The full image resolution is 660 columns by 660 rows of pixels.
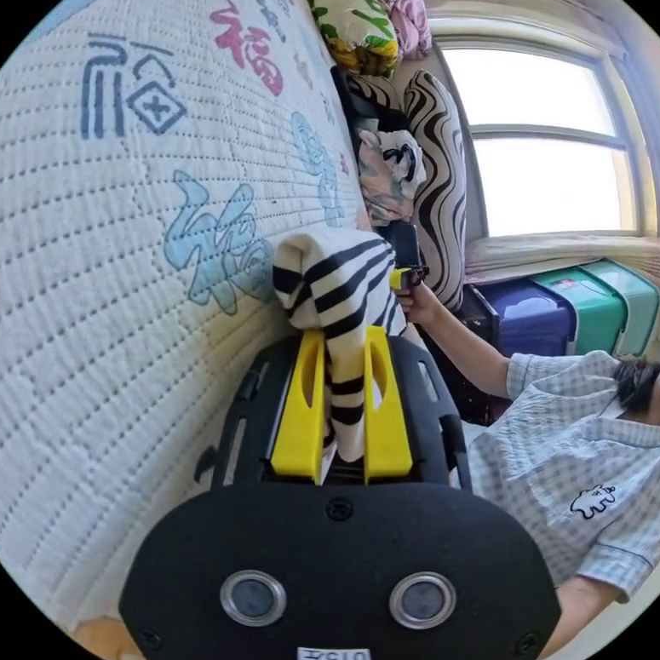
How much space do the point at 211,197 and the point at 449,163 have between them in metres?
0.76

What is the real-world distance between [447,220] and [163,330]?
717 millimetres

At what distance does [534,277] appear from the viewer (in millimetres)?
808

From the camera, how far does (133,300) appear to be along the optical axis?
0.07 metres

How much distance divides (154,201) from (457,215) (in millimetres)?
759

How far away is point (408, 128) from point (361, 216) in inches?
18.27

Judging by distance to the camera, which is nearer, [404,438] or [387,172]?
[404,438]

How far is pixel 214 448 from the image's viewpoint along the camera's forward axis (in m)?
0.09

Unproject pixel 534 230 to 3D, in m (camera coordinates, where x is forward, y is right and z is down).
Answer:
(0.975, 1.164, -0.565)

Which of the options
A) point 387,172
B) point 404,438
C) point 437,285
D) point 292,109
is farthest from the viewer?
point 437,285

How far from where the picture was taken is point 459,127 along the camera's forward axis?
0.60 metres

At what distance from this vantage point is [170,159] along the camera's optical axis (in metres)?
0.07

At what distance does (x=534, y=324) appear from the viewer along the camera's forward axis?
2.071 feet

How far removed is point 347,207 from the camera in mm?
339

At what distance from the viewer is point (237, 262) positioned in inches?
4.63

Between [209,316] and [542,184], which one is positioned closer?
[209,316]

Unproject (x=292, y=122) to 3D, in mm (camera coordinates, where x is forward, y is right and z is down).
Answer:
(175, -40, -198)

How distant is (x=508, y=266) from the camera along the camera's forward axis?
0.86 m

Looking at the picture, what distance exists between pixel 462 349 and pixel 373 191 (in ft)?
1.35

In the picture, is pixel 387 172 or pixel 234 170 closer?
pixel 234 170

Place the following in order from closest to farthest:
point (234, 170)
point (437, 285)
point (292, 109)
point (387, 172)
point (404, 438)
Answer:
point (404, 438) → point (234, 170) → point (292, 109) → point (387, 172) → point (437, 285)

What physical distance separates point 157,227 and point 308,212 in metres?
0.15

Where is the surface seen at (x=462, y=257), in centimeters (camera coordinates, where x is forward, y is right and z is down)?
(66.7, 41.9, -23.0)
